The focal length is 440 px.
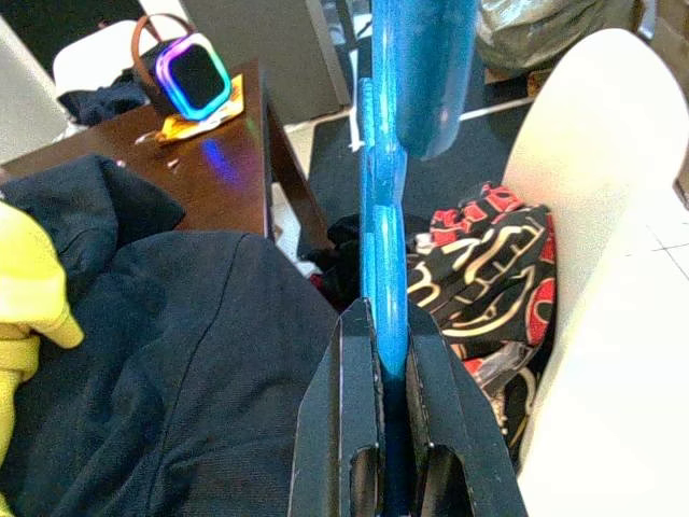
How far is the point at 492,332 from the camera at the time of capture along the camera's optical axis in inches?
14.83

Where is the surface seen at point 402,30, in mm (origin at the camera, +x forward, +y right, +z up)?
(61, 8, 31)

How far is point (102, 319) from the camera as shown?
0.251m

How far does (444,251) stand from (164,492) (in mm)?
293

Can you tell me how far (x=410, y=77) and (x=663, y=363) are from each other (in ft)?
3.345

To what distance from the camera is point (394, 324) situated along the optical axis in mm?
88

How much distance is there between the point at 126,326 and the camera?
25.7 cm

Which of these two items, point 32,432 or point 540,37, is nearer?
point 32,432

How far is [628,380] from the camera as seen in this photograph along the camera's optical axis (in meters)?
0.842

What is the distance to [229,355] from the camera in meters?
0.240

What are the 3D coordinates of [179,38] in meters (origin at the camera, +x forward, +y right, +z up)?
(0.520, -0.195, 0.254)

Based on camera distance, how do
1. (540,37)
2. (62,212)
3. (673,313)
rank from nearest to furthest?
(62,212), (673,313), (540,37)

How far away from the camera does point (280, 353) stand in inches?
9.81

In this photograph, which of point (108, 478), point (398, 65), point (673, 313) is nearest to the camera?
point (398, 65)

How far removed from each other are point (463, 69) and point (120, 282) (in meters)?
0.276

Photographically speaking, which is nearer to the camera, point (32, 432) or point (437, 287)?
point (32, 432)

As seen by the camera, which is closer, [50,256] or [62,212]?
[50,256]

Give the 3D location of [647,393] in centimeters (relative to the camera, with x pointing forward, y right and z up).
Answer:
(81.7, 57.3, -26.8)

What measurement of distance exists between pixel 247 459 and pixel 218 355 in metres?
0.060

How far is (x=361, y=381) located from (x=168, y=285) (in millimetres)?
250

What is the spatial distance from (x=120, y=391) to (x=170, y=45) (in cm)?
43.1

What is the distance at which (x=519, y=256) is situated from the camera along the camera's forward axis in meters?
0.396

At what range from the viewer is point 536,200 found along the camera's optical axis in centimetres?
44.5
